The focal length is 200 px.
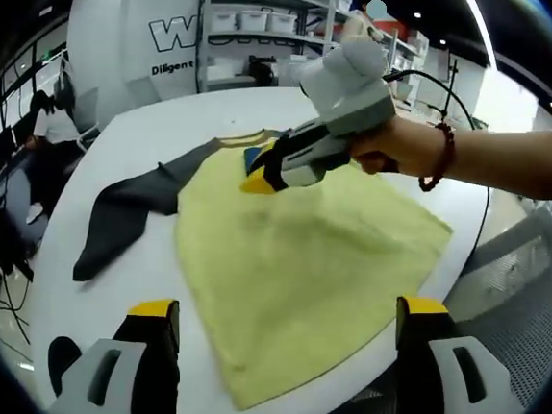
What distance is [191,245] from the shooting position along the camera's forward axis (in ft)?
0.707

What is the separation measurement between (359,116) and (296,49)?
3203 millimetres

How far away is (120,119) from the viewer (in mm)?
656

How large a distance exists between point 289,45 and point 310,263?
319.0cm

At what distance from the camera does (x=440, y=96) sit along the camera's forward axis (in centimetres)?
288.1

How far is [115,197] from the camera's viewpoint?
0.248 m

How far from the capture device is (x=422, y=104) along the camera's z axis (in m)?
1.507

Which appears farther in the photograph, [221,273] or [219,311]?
[221,273]

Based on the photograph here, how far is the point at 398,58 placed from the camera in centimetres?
253.5

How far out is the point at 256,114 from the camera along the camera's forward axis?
23.21 inches

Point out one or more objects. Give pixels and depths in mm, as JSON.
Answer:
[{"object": "white table", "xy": [145, 143], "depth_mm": 430}, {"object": "dark gray sleeve", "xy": [126, 210], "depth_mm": 243}, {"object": "shirt", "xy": [299, 268], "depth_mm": 203}, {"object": "brown collar", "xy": [246, 140], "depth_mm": 421}]

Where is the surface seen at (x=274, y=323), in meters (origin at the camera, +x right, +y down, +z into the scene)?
(-0.002, 0.102, 0.158)

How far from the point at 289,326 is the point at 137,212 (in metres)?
0.248

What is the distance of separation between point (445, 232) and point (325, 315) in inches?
10.02

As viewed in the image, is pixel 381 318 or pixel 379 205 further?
pixel 379 205

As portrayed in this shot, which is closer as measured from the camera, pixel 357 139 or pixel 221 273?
pixel 357 139

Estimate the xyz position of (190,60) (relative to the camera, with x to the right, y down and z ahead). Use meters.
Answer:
(-1.059, -1.782, 1.855)

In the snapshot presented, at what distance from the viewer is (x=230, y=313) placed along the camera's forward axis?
0.533 ft
